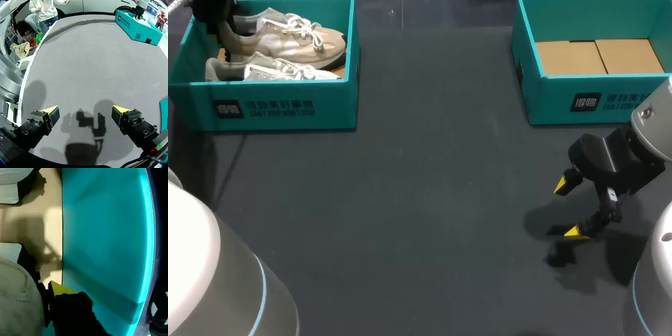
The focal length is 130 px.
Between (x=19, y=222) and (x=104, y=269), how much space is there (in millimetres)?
122

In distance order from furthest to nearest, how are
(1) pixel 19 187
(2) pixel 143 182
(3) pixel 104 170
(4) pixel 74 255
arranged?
(4) pixel 74 255, (1) pixel 19 187, (3) pixel 104 170, (2) pixel 143 182

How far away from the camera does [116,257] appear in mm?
93

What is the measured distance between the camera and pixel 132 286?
0.260 feet

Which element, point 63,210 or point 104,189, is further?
point 63,210

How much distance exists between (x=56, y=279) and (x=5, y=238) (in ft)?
0.304

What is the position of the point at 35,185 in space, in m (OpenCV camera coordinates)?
(-0.064, -0.093, 0.153)

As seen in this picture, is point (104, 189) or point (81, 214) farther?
point (81, 214)

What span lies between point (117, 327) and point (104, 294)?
1.22 inches

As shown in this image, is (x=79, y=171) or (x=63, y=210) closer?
(x=79, y=171)

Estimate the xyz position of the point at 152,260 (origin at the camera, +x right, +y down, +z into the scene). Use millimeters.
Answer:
(43, 7, 70)

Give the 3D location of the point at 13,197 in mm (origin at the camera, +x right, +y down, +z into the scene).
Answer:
(-82, -64, 124)

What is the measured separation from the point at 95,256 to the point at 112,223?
35 mm

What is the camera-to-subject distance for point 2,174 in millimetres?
80

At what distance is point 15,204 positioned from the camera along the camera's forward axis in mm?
143

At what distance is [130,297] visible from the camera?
79 millimetres

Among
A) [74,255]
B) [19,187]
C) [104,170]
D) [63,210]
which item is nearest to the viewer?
[104,170]

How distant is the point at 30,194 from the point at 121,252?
140 mm

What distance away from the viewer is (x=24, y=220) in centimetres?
15.2

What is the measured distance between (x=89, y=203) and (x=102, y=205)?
0.069 feet

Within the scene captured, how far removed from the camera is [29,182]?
0.429 feet

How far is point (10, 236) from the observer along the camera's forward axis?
0.475 feet

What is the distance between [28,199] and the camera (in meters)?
0.151
